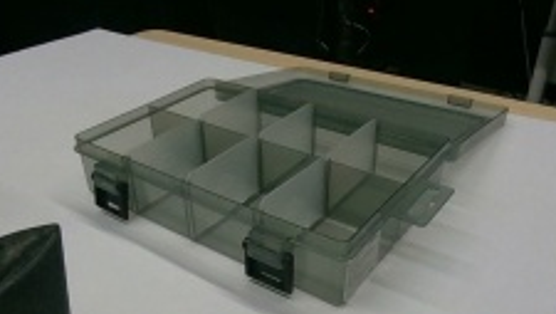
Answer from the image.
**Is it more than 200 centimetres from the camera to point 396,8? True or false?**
False.

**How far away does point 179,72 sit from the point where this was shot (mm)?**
Around 552 millimetres.

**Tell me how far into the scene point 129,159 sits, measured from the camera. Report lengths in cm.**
Around 30.2 centimetres.

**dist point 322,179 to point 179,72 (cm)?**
Around 29.3 centimetres.

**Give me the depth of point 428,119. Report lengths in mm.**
Around 431 millimetres.

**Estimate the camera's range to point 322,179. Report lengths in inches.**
Around 12.0 inches.

